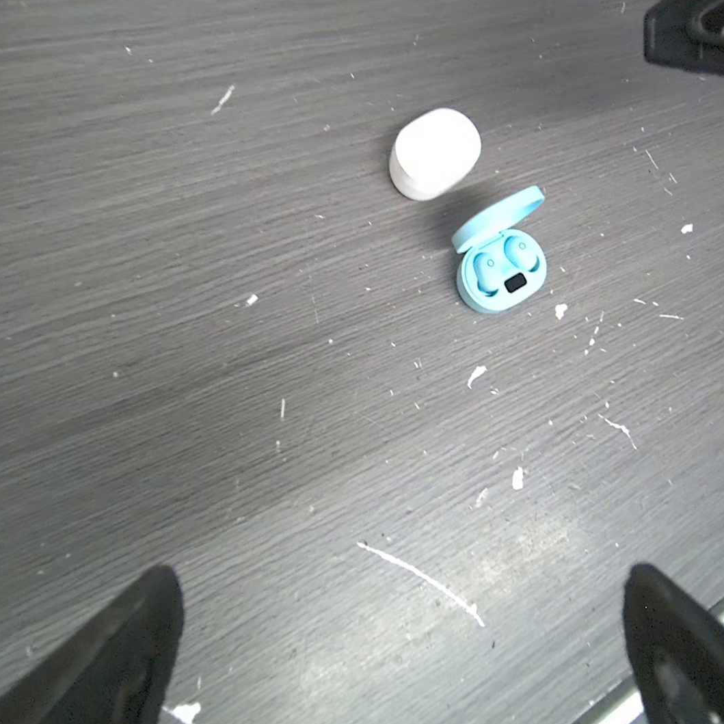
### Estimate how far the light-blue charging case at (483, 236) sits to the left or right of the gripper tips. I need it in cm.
right: 5.2 cm

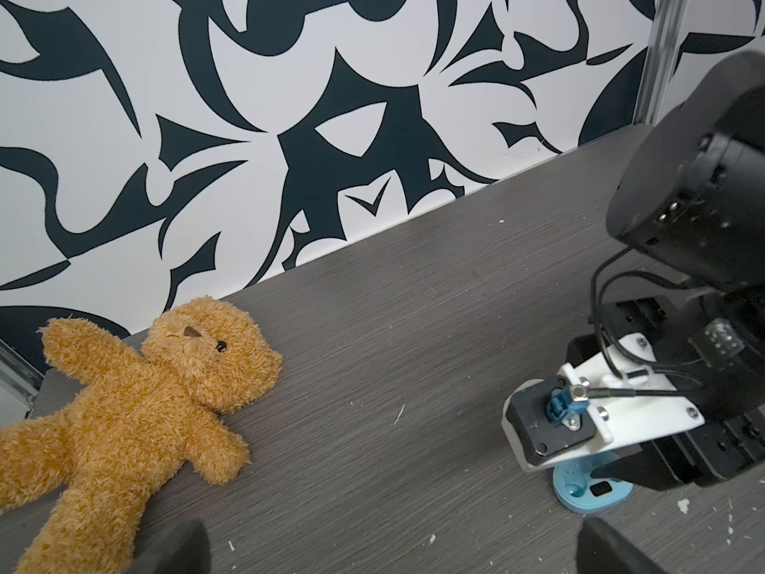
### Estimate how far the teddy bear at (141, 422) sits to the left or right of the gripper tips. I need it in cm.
left: 22.9 cm

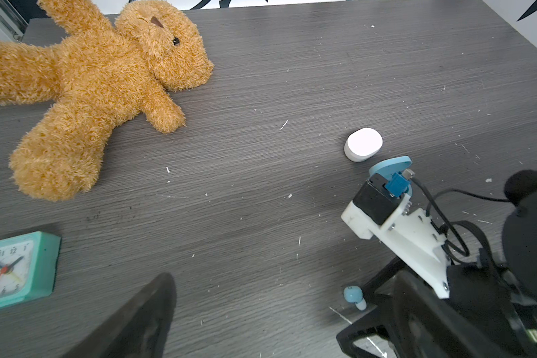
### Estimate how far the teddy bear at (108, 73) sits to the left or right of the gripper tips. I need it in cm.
left: 22.6 cm

